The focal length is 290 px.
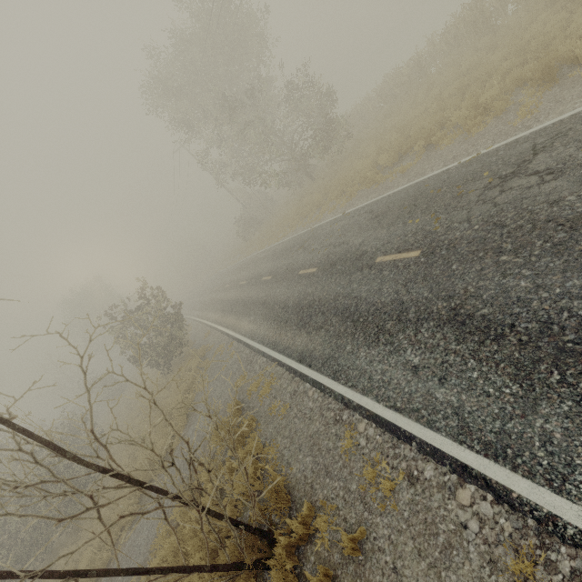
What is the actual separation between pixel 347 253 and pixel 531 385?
7.05 meters

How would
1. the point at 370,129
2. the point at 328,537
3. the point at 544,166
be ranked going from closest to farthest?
the point at 328,537
the point at 544,166
the point at 370,129

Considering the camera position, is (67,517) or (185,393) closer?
(67,517)

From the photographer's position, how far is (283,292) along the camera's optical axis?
42.0 feet

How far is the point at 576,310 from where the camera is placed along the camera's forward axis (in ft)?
11.9

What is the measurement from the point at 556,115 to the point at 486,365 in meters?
6.50

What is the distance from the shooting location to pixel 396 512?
4.02 metres

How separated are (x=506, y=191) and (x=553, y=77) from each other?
4.48 meters

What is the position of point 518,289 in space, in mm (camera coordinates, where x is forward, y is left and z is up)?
(4391, -3437, 21)

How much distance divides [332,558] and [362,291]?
5425 millimetres

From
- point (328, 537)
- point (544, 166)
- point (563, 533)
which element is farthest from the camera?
point (544, 166)

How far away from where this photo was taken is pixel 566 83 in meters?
7.13

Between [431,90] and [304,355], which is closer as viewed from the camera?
[304,355]

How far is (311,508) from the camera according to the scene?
501cm

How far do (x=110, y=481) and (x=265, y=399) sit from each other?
42.7ft

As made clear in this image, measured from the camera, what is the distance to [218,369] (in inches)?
546

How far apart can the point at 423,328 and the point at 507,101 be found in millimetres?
8200

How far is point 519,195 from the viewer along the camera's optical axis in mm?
5582

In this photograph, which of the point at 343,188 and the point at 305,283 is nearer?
the point at 305,283

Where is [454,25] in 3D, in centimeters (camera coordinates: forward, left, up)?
(1534, -860, 1397)

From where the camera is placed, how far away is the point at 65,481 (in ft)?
12.4

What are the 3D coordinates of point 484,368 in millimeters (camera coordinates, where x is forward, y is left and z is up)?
(4098, -2721, -1095)

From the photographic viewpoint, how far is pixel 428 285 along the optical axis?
595cm
